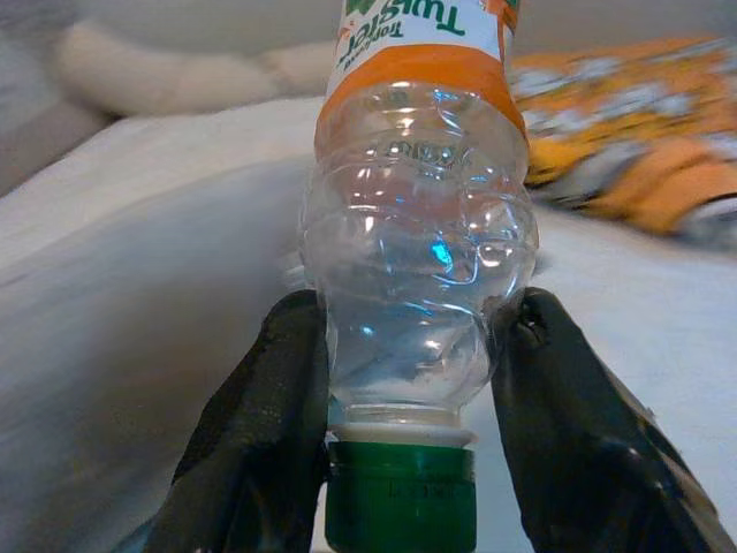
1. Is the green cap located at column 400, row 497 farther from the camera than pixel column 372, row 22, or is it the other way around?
Pixel column 372, row 22
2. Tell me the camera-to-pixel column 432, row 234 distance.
Around 85 mm
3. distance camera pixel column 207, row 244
Around 259 mm
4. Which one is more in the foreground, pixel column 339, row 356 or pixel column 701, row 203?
Pixel column 339, row 356
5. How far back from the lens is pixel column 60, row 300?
Around 227 mm
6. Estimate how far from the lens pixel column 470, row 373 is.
Around 84 mm
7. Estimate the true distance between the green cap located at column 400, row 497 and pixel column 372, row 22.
Around 103 mm
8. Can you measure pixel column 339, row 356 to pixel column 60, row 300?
Around 203 mm
